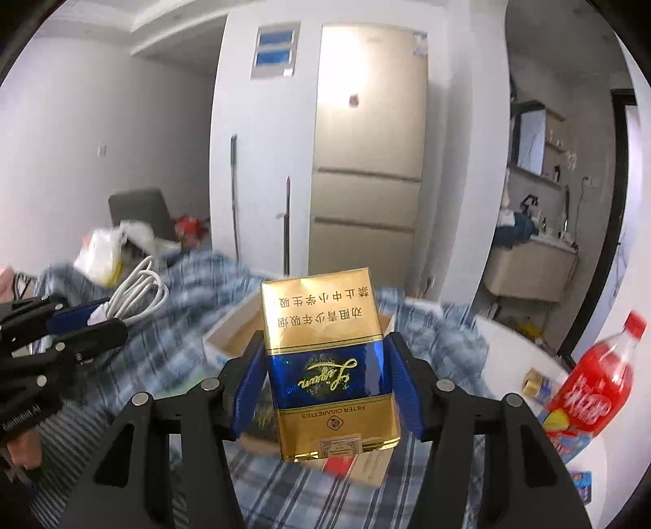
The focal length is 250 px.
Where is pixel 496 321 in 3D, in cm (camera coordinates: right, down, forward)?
(144.0, 42.0, 171.4)

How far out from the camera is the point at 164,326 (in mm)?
364

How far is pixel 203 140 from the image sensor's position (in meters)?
2.923

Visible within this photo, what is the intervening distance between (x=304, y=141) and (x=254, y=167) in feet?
1.348

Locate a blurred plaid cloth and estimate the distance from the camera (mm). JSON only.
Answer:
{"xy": [171, 326], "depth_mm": 372}

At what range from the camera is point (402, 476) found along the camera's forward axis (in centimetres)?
18.7

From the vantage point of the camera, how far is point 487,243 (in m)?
1.188

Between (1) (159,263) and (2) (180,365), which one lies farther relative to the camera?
(1) (159,263)

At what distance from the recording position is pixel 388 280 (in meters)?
1.290

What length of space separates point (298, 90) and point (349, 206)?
998 millimetres

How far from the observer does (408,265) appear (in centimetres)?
123.9

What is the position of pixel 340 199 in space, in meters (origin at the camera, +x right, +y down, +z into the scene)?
(0.077, -0.348, 1.167)

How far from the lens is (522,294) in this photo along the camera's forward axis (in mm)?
1250

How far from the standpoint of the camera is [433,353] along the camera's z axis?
351 mm

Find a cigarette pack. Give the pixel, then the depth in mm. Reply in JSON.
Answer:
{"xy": [330, 366], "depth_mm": 100}

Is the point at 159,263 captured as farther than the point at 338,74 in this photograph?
No

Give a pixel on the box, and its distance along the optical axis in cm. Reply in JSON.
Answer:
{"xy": [228, 338], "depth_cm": 35.9}

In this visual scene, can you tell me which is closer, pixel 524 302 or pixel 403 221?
pixel 403 221

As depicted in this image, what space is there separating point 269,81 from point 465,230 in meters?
1.621

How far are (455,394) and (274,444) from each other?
21.5 centimetres
